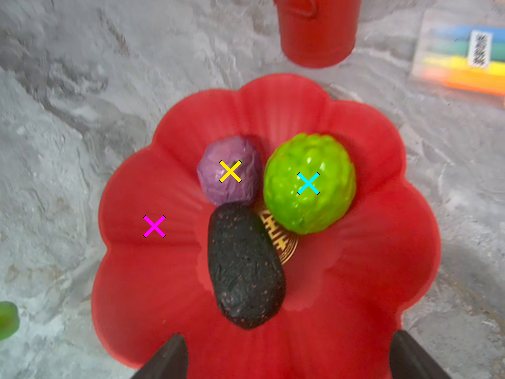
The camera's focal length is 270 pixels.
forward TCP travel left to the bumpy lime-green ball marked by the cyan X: 105 mm
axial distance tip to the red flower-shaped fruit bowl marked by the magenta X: 137 mm
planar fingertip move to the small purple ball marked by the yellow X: 41 mm left; 10 mm up
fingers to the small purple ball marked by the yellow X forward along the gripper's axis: 133 mm
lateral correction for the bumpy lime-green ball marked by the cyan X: right
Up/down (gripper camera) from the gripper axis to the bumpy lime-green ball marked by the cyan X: up
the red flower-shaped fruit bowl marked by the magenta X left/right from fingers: 112 mm left
